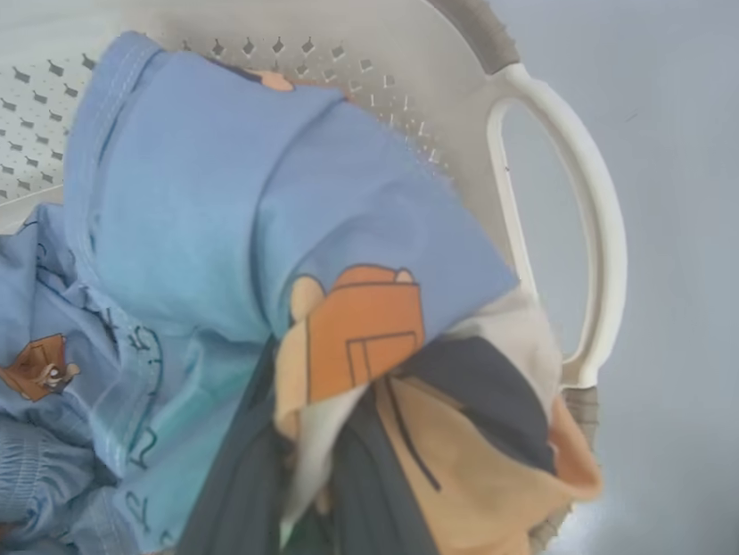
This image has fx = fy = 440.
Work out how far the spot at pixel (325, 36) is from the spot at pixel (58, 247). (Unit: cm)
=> 14.5 centimeters.
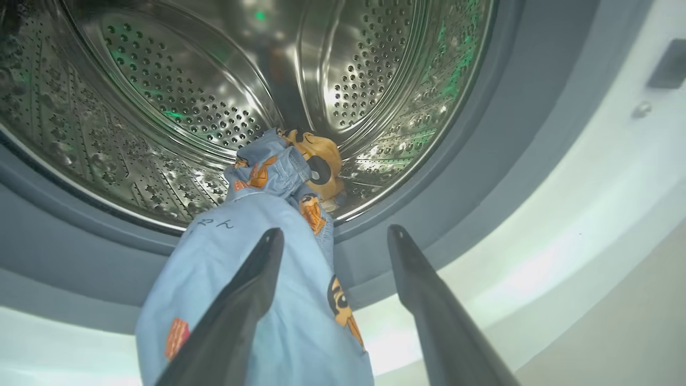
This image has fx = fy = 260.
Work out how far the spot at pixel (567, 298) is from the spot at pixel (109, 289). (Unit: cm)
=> 30.0 centimeters.
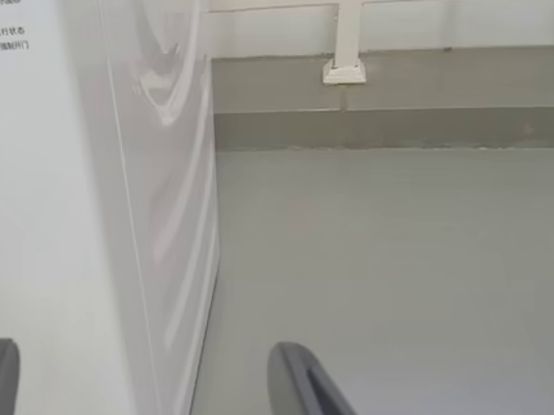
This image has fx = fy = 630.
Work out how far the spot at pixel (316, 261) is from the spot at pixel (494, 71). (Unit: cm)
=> 52.4 centimeters.
